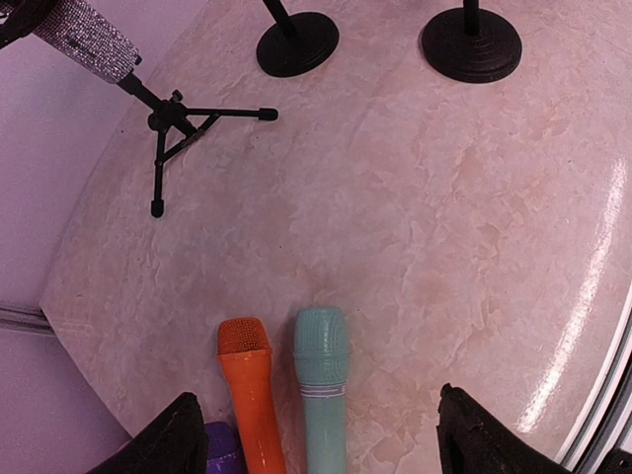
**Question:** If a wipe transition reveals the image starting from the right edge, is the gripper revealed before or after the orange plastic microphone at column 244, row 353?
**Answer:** before

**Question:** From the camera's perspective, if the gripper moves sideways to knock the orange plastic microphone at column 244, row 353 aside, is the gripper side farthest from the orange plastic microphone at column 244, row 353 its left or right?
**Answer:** right

